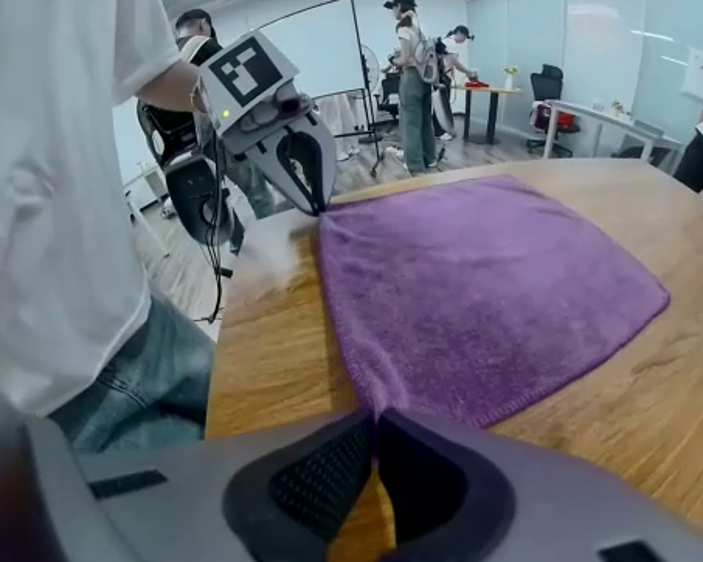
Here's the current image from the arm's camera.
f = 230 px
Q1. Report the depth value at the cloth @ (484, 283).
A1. The depth of the cloth @ (484, 283) is 6.6 inches.

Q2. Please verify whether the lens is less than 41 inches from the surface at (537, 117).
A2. no

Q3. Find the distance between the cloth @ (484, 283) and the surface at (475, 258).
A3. The segment joining the cloth @ (484, 283) and the surface at (475, 258) has a length of 1.2 inches.

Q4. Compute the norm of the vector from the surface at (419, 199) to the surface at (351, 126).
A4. The estimated distance from the surface at (351, 126) to the surface at (419, 199) is 147.4 inches.

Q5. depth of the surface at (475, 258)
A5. Along the camera's viewing axis, the surface at (475, 258) is 7.4 inches out.

